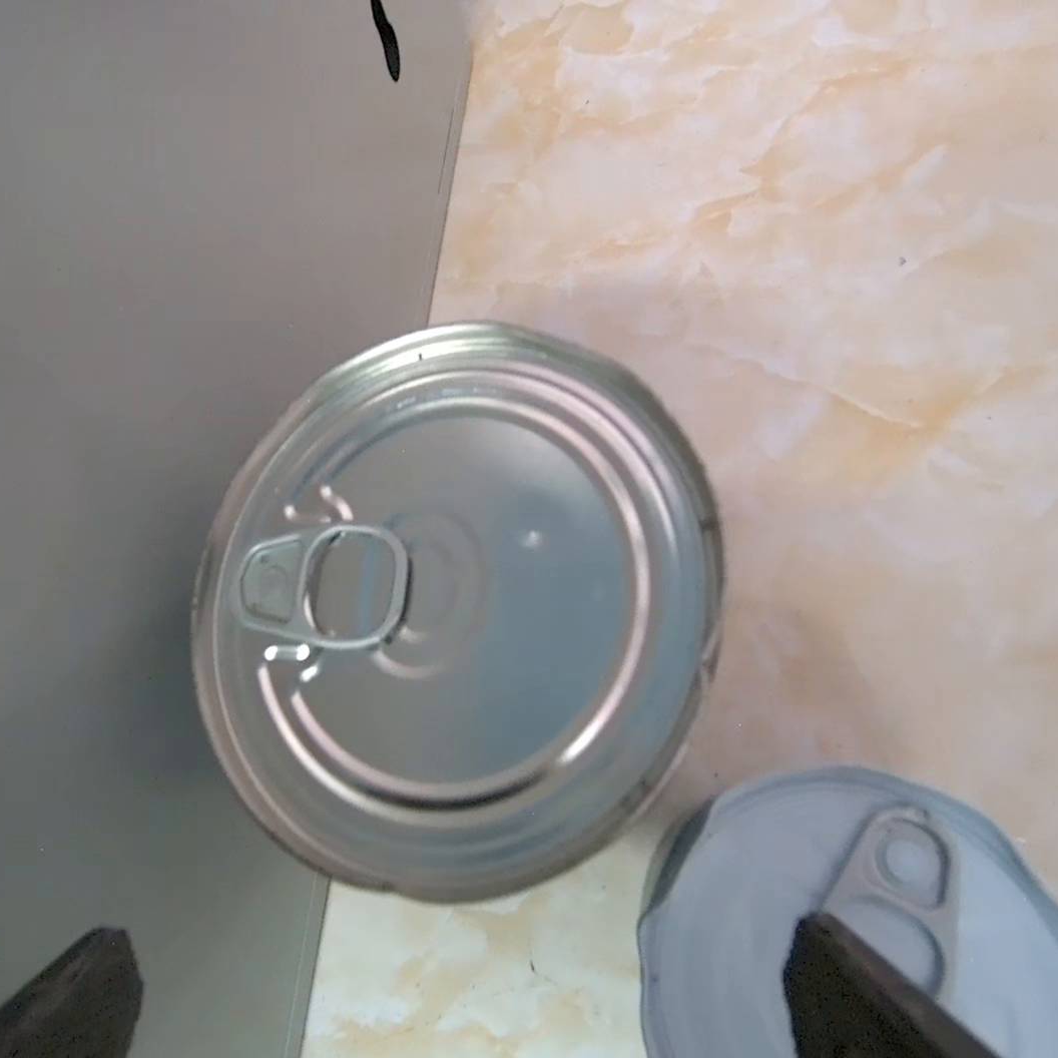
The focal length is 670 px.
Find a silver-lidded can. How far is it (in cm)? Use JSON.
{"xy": [462, 614], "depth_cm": 10.5}
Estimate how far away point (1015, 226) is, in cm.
20.7
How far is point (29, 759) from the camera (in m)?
0.11
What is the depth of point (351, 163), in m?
0.20
